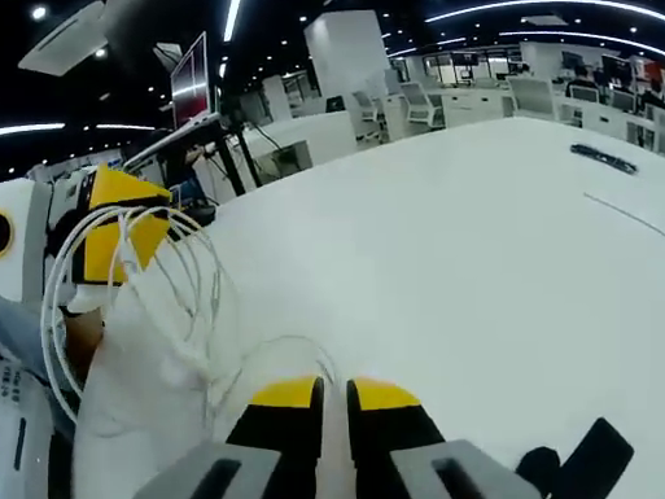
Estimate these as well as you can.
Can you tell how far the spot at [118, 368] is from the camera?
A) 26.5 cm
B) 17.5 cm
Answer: B) 17.5 cm
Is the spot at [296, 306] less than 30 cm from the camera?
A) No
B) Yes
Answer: B) Yes
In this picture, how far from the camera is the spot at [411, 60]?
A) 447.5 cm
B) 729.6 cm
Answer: A) 447.5 cm
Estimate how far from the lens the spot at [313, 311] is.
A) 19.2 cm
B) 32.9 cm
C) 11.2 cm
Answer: A) 19.2 cm
